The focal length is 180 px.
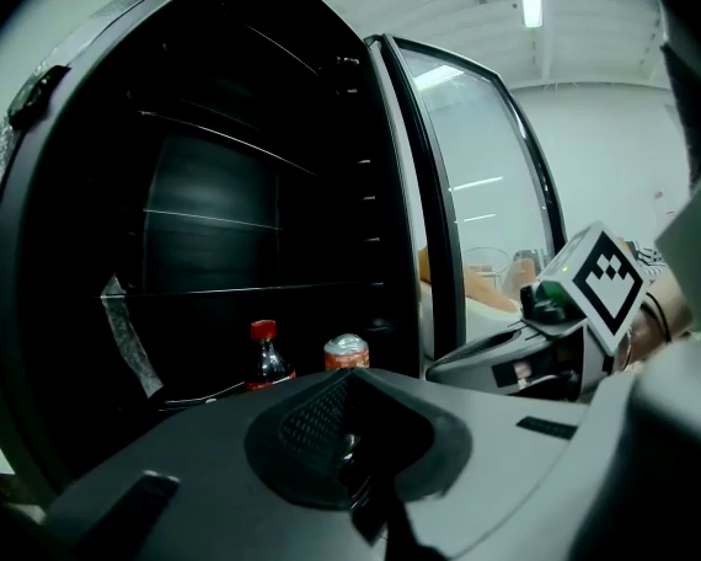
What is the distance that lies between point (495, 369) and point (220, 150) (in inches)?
21.63

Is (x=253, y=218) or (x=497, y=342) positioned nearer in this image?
(x=497, y=342)

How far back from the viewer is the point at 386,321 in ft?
0.923

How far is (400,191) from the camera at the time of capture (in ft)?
0.854

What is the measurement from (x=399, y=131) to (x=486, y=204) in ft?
6.382

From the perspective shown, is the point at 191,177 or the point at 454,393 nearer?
the point at 454,393

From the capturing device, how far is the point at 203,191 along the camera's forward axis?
0.916ft

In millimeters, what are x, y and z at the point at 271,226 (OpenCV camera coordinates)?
(-184, -125, 402)

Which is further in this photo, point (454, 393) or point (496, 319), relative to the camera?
point (496, 319)

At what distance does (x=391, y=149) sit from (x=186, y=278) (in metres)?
0.409

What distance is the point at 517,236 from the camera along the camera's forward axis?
147.3 cm

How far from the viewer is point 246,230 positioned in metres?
0.354

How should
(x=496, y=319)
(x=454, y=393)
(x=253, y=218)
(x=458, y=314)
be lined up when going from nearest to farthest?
(x=454, y=393), (x=458, y=314), (x=253, y=218), (x=496, y=319)

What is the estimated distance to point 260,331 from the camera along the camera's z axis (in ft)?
0.608

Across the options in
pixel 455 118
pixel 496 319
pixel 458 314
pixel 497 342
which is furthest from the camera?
pixel 455 118

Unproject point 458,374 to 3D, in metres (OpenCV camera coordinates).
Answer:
(0.086, 0.075, 0.128)

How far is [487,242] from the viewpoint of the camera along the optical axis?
1617mm

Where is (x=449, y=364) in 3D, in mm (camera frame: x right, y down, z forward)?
(83, 71, 138)

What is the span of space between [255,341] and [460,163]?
2.430 m

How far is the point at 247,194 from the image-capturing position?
0.356 metres

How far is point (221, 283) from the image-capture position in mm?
308

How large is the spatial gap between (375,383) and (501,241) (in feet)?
7.031

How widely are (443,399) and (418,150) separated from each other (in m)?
0.299
